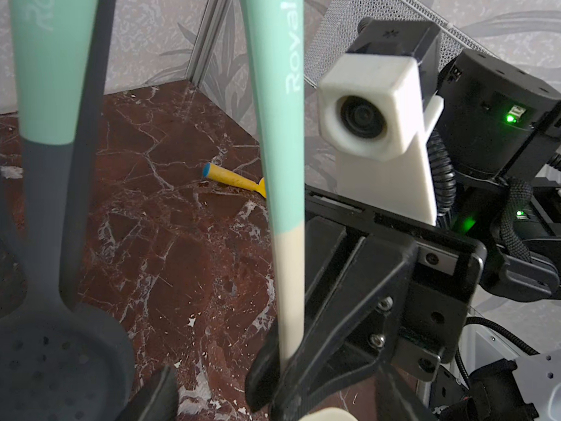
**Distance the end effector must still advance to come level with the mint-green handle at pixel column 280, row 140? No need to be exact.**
About 2 cm.

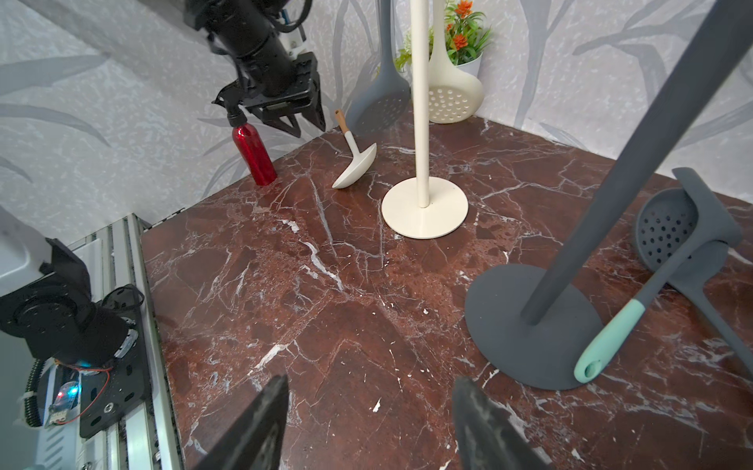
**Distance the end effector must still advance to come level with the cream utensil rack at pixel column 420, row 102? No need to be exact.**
About 30 cm.

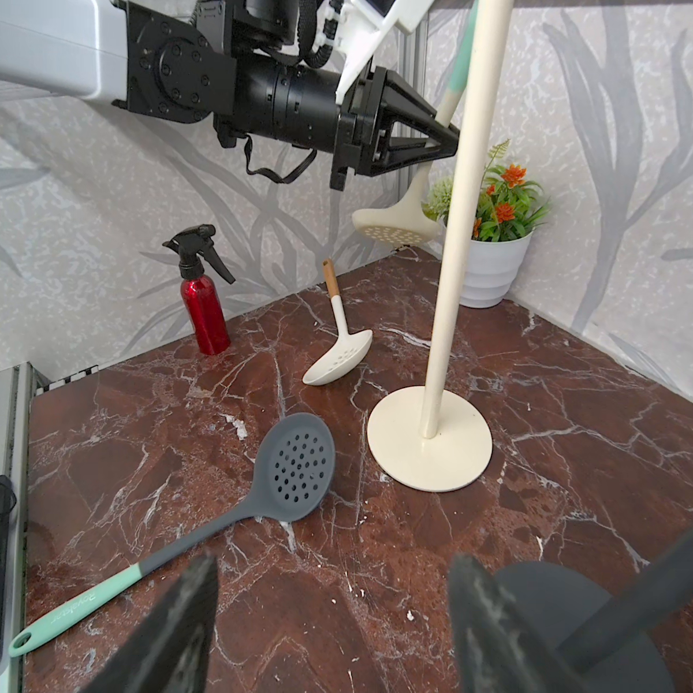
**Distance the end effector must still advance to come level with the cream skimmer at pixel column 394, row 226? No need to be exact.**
About 37 cm.

